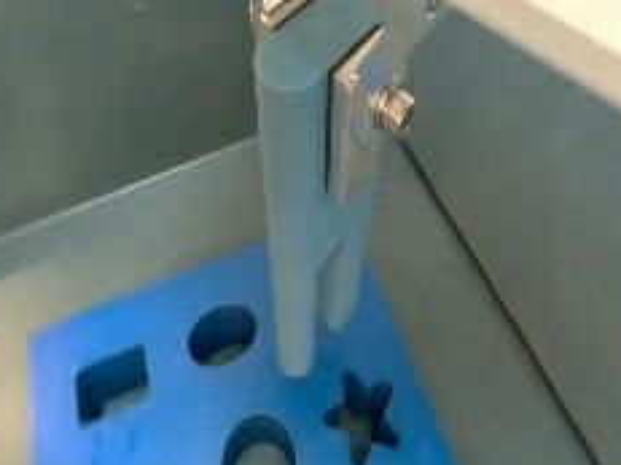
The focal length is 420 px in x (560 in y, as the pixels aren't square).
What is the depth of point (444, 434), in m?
0.300
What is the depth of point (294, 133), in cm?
11.9
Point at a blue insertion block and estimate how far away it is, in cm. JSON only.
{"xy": [138, 428], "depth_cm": 24.6}
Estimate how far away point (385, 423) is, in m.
0.256
